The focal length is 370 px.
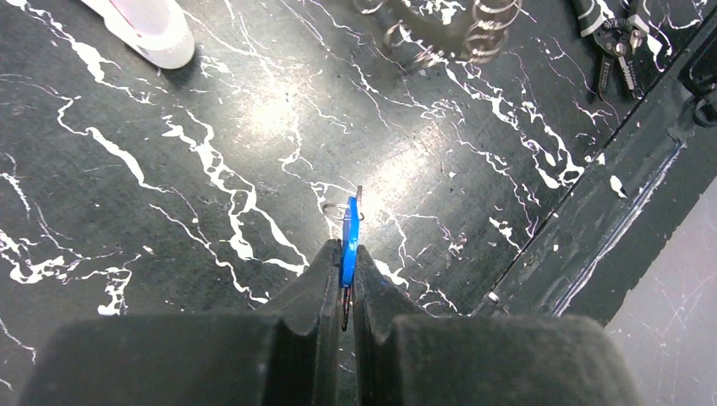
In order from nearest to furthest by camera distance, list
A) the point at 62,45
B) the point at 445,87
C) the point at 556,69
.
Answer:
the point at 62,45
the point at 445,87
the point at 556,69

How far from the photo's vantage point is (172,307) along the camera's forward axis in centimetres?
26.0

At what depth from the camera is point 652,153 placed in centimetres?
35.9

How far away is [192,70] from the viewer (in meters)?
0.258

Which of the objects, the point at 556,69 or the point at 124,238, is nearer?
the point at 124,238

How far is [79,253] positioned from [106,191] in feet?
0.149

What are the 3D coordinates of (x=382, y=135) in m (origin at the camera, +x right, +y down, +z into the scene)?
(0.025, -0.056, 0.292)

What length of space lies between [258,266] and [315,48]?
0.558 feet

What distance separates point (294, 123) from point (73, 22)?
158 millimetres

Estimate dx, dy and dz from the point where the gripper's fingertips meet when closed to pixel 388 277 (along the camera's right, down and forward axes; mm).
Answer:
(32, 40, 148)

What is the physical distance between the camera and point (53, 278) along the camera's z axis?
0.795 ft

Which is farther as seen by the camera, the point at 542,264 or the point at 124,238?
the point at 542,264

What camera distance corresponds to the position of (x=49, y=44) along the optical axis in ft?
0.778

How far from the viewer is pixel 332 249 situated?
13.2cm

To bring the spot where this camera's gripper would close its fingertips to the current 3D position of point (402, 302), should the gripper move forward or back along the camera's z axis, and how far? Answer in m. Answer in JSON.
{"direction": "back", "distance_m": 0.064}

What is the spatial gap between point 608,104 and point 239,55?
335 millimetres

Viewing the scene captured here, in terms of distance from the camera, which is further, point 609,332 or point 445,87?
point 609,332

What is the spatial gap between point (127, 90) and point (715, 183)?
0.551 meters

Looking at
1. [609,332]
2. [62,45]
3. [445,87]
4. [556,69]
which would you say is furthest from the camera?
[609,332]

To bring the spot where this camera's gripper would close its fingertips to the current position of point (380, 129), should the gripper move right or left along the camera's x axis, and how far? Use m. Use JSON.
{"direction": "right", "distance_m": 0.025}

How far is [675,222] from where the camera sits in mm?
366

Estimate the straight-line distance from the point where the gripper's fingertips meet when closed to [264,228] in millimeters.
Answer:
139

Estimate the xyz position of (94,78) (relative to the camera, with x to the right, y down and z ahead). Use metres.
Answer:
(-0.174, -0.086, 0.244)

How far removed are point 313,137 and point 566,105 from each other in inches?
9.29

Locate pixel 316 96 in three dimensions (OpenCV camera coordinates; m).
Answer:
(-0.027, -0.084, 0.279)

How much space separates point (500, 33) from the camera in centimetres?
31.3

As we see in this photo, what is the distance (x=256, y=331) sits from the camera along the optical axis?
0.108 ft
